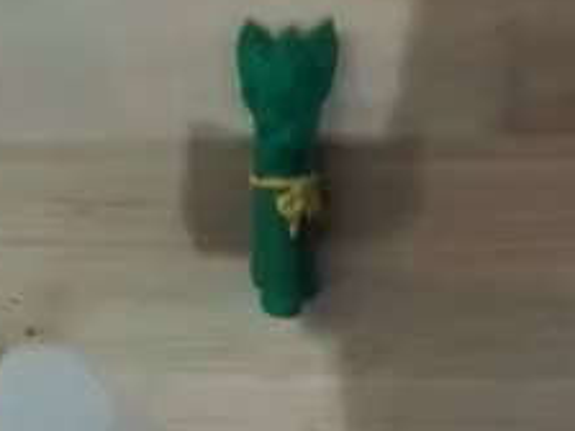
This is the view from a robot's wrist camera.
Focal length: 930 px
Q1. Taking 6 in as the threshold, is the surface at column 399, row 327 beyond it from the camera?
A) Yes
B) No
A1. A) Yes

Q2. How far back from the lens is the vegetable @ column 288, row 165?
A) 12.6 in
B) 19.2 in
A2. A) 12.6 in

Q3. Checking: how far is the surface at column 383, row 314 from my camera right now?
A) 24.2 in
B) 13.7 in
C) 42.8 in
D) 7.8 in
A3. B) 13.7 in

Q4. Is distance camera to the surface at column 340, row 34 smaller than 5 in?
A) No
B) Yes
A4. A) No

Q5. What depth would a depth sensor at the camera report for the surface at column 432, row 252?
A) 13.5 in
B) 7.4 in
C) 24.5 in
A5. A) 13.5 in

